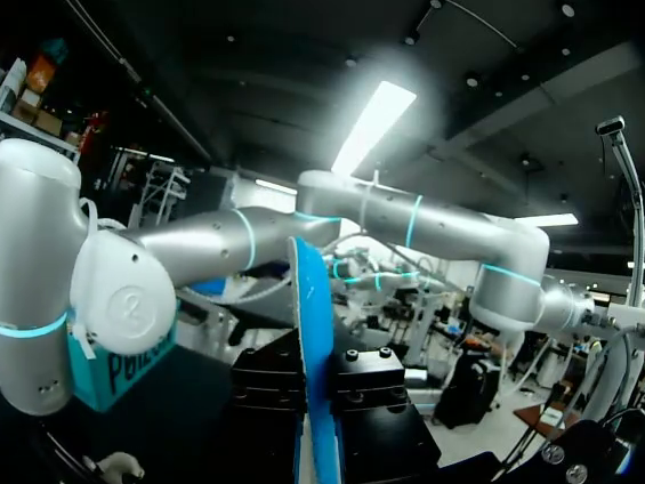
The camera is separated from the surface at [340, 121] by 2.95 metres.
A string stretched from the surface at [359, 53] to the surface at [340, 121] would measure 1.24 metres.
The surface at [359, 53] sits 1.72 metres from the camera.
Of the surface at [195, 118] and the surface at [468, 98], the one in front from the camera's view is the surface at [468, 98].
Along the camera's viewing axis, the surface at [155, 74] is 1.93 metres out.
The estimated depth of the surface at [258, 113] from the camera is 3.28 metres.
